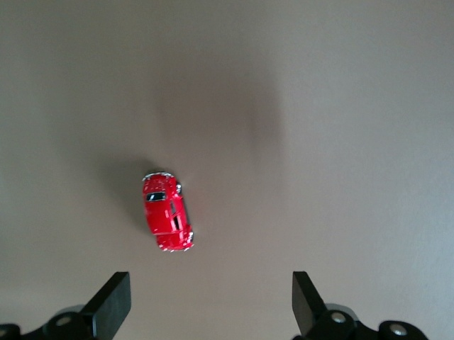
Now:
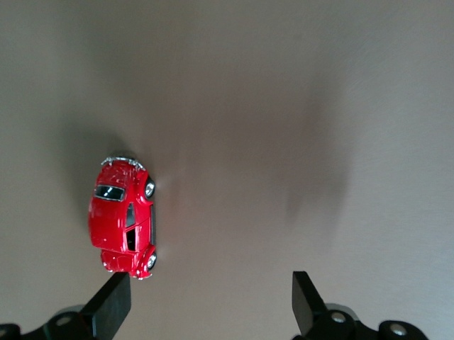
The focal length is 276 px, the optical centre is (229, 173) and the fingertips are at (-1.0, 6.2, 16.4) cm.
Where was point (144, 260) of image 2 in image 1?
[186, 235]
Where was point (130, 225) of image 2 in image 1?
[173, 214]
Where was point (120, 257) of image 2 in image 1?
[171, 236]
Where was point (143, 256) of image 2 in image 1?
[185, 232]
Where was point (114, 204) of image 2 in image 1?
[160, 203]
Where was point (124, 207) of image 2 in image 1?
[167, 203]
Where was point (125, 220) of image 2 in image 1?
[170, 211]
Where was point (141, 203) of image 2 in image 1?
[176, 198]
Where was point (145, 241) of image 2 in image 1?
[184, 223]
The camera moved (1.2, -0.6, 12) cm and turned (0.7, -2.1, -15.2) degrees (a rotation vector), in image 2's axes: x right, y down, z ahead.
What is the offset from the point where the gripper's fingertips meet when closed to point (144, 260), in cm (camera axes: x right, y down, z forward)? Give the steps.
Same point in image 1: (186, 235)
Lens distortion: small
With the camera's turn undone = (186, 235) rotated by (-0.7, 2.1, 15.2) degrees = (181, 226)
Shift in x = 181 - 144 = 37 px
Pixels from centre = 181 - 229 = -48 px
Depth = (focal length * move right - pixels from centre * move ahead) / shift = (276 * 1.2 - (-48) * 12) / 37 = (331.2 - (-576)) / 37 = 907.2 / 37 = 24.5 cm
Right of the camera = (x - centre x) * depth / focal length = (144 - 229) * 24.5 / 276 = -7.5 cm
Down from the camera = (y - centre y) * depth / focal length = (260 - 173) * 24.5 / 276 = 7.7 cm
From the fingertips = (right, down, depth) - fingertips = (-7.5, 7.7, 24.5) - (-1.0, 6.2, 16.4) = (-6.5, 1.5, 8.1) cm
Between the fingers? no
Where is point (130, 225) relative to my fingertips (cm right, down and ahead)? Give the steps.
Same point in image 1: (173, 214)
Lens distortion: small
With the camera's turn undone = (173, 214) rotated by (-0.7, 2.1, 15.2) degrees = (174, 202)
Shift in x = 174 - 130 = 44 px
Pixels from centre = 174 - 229 = -55 px
Depth = (focal length * move right - pixels from centre * move ahead) / shift = (276 * 1.2 - (-55) * 12) / 44 = (331.2 - (-660)) / 44 = 991.2 / 44 = 22.5 cm
Right of the camera = (x - centre x) * depth / focal length = (130 - 229) * 22.5 / 276 = -8.1 cm
Down from the camera = (y - centre y) * depth / focal length = (225 - 173) * 22.5 / 276 = 4.2 cm
From the fingertips = (right, down, depth) - fingertips = (-8.1, 4.2, 22.5) - (-1.0, 6.2, 16.4) = (-7.1, -2.0, 6.1) cm
Between the fingers? no
